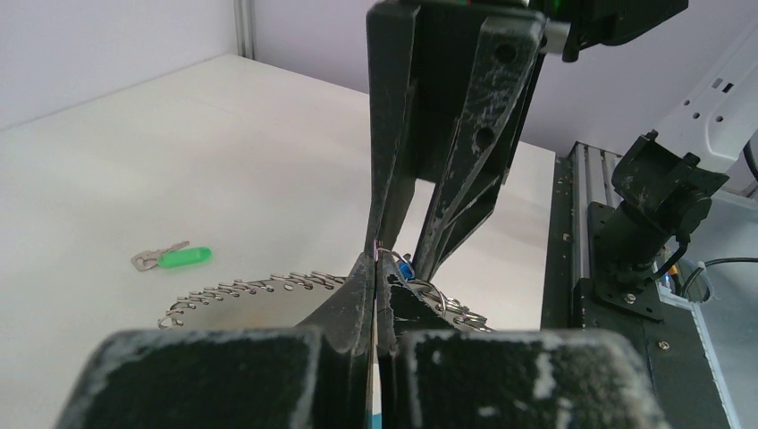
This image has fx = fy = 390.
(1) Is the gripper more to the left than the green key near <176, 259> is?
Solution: No
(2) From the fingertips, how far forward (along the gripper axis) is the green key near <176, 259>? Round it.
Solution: 12 cm
